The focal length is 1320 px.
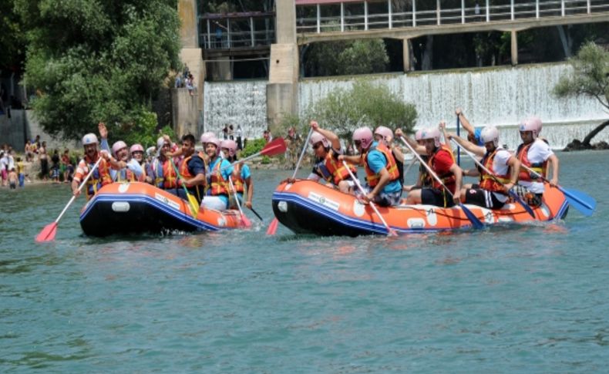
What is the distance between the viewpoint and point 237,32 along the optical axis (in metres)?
69.6

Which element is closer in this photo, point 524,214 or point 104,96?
point 524,214

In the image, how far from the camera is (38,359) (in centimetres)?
1252

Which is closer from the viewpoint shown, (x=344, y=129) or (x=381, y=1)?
(x=344, y=129)

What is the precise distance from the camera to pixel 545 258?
17.2m

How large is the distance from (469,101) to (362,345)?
4784 cm

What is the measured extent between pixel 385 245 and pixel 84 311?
530 cm

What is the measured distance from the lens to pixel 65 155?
4625 centimetres

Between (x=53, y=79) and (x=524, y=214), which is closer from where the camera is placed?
(x=524, y=214)

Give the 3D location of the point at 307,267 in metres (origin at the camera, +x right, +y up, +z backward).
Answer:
(0.05, -1.05, -17.25)

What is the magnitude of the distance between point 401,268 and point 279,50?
4624cm

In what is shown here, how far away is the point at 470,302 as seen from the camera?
47.1ft

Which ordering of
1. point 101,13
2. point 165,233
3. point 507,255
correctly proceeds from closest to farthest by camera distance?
point 507,255 < point 165,233 < point 101,13

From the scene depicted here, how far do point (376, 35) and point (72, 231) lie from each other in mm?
39532

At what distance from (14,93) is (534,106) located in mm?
24228

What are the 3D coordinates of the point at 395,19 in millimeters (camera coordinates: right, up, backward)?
(4764, 8725, -68688)

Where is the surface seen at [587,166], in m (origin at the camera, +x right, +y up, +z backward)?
(9.25, 0.68, -43.12)

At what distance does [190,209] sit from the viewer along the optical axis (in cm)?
2106

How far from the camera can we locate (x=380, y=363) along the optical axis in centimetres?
1191

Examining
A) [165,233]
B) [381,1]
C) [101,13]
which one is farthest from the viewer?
[381,1]

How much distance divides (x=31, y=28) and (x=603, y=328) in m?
38.2

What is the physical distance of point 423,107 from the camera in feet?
198

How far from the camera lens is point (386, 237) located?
63.5ft
